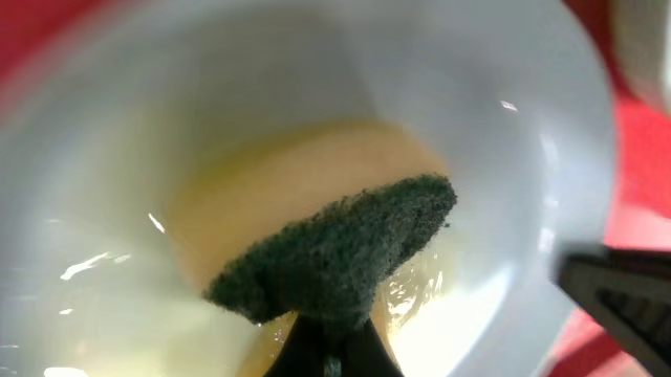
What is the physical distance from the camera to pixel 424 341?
0.132 meters

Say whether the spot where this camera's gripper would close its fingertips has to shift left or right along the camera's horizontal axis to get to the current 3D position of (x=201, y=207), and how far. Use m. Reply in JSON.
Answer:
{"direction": "left", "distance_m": 0.030}

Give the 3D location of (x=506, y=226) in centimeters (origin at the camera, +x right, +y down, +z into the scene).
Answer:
(6.1, 1.4, 12.3)

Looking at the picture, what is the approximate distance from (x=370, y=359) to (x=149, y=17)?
7.4 centimetres

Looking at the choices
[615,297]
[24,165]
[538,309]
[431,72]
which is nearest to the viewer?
[24,165]

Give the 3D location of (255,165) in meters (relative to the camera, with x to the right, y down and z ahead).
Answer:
(-0.019, -0.005, 0.078)

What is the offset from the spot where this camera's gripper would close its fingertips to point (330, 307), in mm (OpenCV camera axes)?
(0, -7, -19)

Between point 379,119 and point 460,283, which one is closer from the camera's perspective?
point 379,119

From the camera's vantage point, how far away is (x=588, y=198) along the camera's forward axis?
121 millimetres

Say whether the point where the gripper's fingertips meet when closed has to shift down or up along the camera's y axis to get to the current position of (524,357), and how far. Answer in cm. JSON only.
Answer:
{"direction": "down", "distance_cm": 3.9}

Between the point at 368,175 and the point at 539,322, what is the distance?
115mm

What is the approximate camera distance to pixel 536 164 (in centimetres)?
11.4

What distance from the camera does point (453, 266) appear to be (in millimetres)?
123

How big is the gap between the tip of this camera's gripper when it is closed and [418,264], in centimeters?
3.7

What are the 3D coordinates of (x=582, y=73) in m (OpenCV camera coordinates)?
(0.070, -0.033, 0.096)

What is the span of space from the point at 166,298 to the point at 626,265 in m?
0.144

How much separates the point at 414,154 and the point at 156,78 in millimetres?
64

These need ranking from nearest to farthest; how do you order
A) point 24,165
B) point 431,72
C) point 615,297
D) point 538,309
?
point 24,165 < point 431,72 < point 615,297 < point 538,309

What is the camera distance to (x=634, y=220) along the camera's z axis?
0.549ft

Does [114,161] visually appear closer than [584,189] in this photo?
Yes

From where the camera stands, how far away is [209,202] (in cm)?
7.7

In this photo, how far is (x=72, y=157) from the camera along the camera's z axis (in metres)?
0.065

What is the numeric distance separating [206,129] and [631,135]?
16.7 cm

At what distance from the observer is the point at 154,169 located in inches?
2.88

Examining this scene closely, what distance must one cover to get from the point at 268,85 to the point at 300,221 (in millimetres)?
31

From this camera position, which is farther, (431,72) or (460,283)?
(460,283)

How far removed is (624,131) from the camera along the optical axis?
0.138 m
